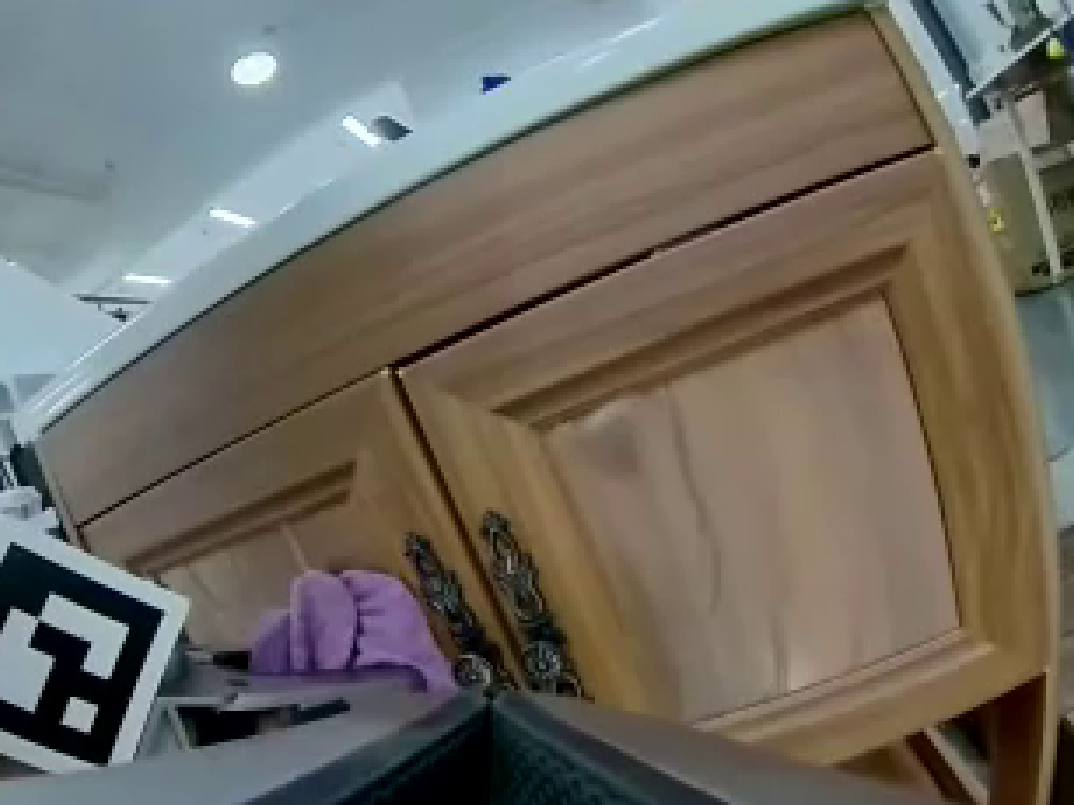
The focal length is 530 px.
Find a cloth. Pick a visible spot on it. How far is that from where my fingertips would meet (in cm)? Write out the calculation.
Where the fingertips would meet: at (470, 691), depth ≈ 10.7 cm
Cloth: at (358, 617), depth ≈ 25.1 cm
Forward = object depth − fingertip depth = 25.1 − 10.7 = 14.4 cm
Right of the fingertips ≈ -6.5 cm
Down from the fingertips ≈ 3.4 cm
Distance = √(forward² + right² + down²) = √(14.4² + (-6.5)² + 3.4²) = 16.2 cm
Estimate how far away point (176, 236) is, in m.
5.60
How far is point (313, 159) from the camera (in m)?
5.76
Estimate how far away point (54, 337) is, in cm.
356.2
